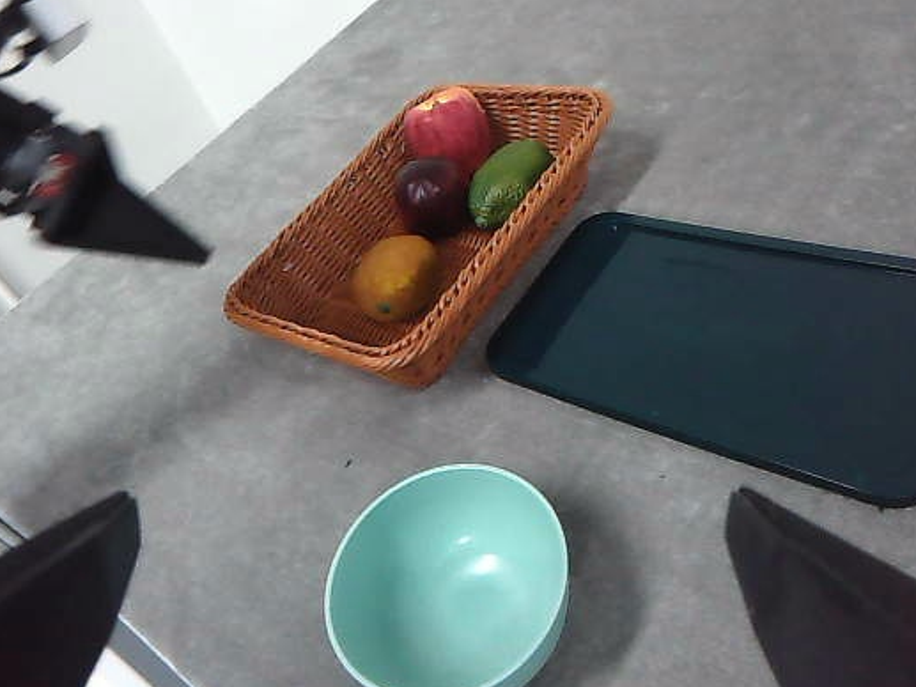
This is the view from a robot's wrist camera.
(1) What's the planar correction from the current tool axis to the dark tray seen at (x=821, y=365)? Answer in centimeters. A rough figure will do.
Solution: The alignment correction needed for the dark tray seen at (x=821, y=365) in the gripper's own frame is 21 centimetres to the right and 11 centimetres down.
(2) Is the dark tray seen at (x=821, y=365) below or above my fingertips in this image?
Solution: The dark tray seen at (x=821, y=365) appears above the fingertips in the image.
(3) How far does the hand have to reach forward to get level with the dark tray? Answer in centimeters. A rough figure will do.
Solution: The approach-axis offset between the TCP and the dark tray is 30 centimetres.
